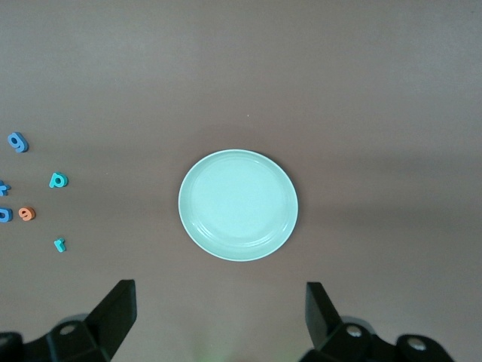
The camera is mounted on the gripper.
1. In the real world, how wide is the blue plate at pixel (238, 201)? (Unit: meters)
Side to side, the width of the blue plate at pixel (238, 201) is about 0.196 m.
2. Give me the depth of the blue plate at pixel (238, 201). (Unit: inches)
The blue plate at pixel (238, 201) appears at a camera distance of 19.6 in.
